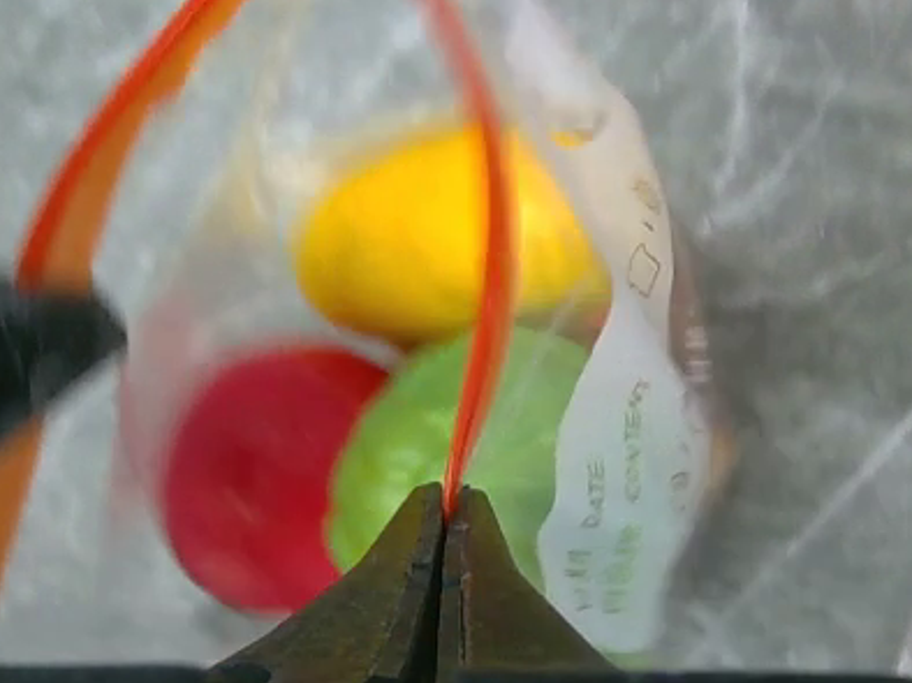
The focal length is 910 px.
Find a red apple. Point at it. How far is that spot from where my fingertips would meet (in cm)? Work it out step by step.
Where the fingertips would meet: at (448, 508), depth ≈ 14.9 cm
Red apple: at (260, 436), depth ≈ 23.7 cm
Ahead = object depth - fingertip depth = 23.7 - 14.9 = 8.8 cm
Right of the fingertips ≈ -5.2 cm
Down from the fingertips ≈ -0.8 cm
Distance = √(ahead² + right² + down²) = √(8.8² + (-5.2)² + (-0.8)²) = 10.3 cm
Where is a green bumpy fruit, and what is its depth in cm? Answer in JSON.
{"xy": [394, 457], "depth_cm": 19.9}
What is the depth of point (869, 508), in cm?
35.2
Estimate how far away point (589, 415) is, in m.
0.178
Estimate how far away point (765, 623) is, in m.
0.363
